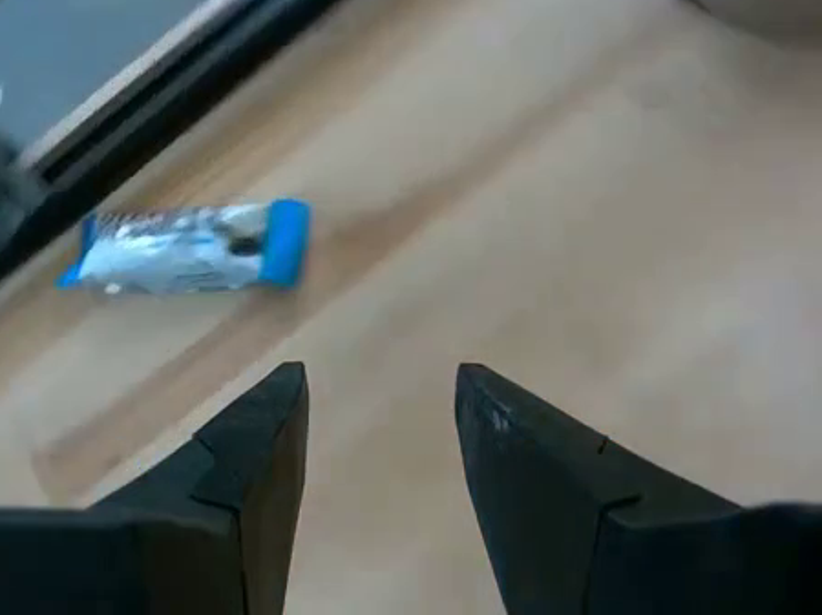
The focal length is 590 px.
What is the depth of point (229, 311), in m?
0.224
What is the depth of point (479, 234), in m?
0.210
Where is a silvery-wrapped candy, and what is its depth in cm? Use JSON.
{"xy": [198, 249], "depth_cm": 21.8}
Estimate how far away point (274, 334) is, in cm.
21.8
